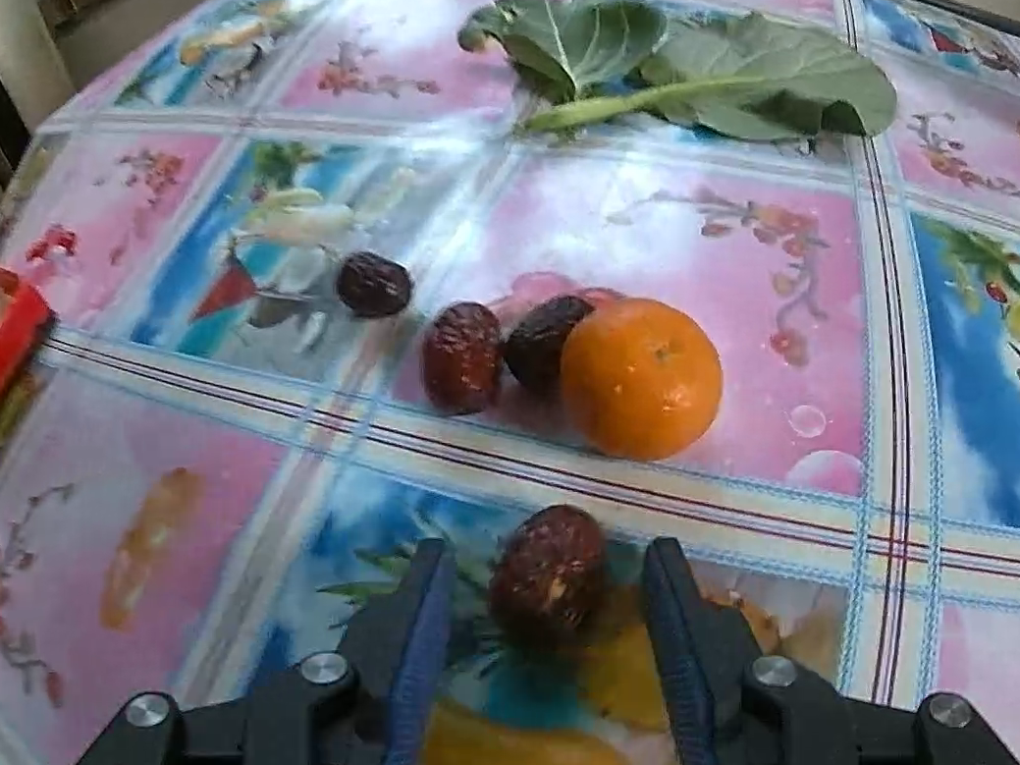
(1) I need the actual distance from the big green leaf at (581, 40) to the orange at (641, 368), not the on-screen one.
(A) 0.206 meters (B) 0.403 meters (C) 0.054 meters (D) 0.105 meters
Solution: (A) 0.206 meters
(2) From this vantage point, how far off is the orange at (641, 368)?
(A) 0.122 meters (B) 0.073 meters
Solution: (A) 0.122 meters
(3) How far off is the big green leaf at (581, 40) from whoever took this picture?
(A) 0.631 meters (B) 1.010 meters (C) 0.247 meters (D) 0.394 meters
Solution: (C) 0.247 meters
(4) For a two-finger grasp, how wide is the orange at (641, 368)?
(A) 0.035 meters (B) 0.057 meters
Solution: (A) 0.035 meters
